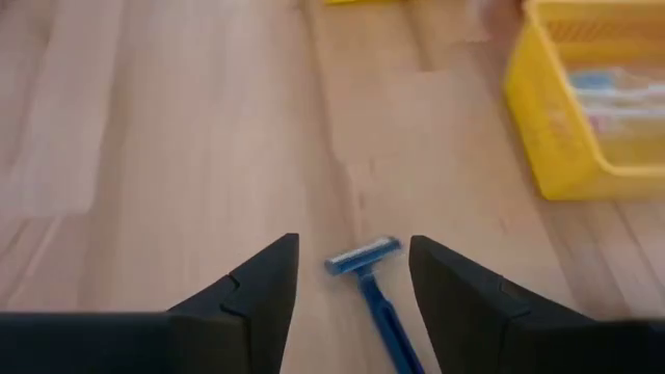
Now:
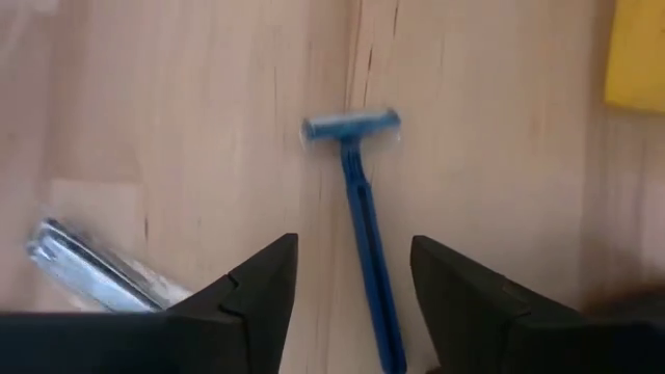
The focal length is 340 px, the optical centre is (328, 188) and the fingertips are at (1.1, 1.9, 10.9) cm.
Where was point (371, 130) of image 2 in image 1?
[380, 257]
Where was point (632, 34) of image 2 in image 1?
[541, 149]
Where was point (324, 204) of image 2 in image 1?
[353, 331]
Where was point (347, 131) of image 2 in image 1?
[363, 262]
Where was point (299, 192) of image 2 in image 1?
[330, 326]
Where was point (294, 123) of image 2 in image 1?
[313, 265]
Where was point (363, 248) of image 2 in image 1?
[397, 356]
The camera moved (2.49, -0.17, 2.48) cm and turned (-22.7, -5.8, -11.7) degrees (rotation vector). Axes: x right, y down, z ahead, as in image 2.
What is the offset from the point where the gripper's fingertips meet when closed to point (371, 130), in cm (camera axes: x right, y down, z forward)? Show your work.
Match in image 1: (380, 257)
Lens distortion: small
Without the rotation = (380, 257) rotated by (22.7, 5.8, 11.7) degrees = (414, 134)
Disparity in x = 414 - 371 = 43 px
Pixels from centre = 414 - 328 = 86 px
Depth = (focal length * move right - pixels from centre * move ahead) / disparity = (340 * 2.49 - 86 * 2.48) / 43 = (846.6 - 213.28) / 43 = 633.32 / 43 = 14.7 cm
Right of the camera = (x - centre x) * depth / focal length = (371 - 328) * 14.7 / 340 = 1.9 cm
Down from the camera = (y - centre y) * depth / focal length = (130 - 188) * 14.7 / 340 = -2.5 cm
From the fingertips = (right, down, depth) - fingertips = (1.9, -2.5, 14.7) - (1.1, 1.9, 10.9) = (0.8, -4.4, 3.8) cm
If I closed now, would that point be between the fingertips? no
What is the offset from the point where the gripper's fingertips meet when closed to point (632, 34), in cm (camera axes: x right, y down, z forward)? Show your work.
Match in image 1: (541, 149)
Lens distortion: small, but the point shifts too little to triangulate reliably
Depth by eye ≈ 13.6 cm
Right of the camera = (x - centre x) * depth / focal length = (632 - 328) * 13.6 / 340 = 12.2 cm
Down from the camera = (y - centre y) * depth / focal length = (34 - 188) * 13.6 / 340 = -6.2 cm
From the fingertips = (right, down, depth) - fingertips = (12.2, -6.2, 13.6) - (1.1, 1.9, 10.9) = (11.1, -8.1, 2.7) cm
If I closed now, would that point be between the fingertips? no
